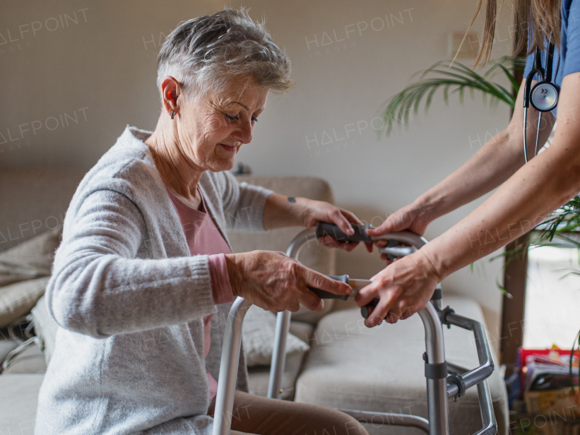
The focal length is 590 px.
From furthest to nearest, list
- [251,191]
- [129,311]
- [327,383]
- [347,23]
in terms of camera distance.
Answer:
[347,23], [327,383], [251,191], [129,311]

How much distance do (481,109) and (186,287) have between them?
204 cm

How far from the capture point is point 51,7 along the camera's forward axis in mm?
2670

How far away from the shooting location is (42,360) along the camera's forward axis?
6.54ft

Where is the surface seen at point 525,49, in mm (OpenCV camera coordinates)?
(704, -502, 1737)

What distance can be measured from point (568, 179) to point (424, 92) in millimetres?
1681

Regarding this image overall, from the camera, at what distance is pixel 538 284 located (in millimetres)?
2658

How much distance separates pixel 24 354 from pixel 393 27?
76.4 inches

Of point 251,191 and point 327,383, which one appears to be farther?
point 327,383

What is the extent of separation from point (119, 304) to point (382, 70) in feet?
6.62

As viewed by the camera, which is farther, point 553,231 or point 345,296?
point 553,231

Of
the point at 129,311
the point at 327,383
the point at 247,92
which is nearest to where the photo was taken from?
the point at 129,311

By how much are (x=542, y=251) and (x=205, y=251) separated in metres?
1.88

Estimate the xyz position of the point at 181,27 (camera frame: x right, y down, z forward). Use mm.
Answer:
(-218, -382, 1179)

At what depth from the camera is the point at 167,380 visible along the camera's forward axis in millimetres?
1067

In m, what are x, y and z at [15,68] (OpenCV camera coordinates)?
(-1.26, -0.68, 2.72)

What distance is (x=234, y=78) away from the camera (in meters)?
1.14

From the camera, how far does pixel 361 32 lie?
101 inches

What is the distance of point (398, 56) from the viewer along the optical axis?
2572 mm

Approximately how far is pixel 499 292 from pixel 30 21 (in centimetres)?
247

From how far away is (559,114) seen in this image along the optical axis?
0.93m

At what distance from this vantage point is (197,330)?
113 cm
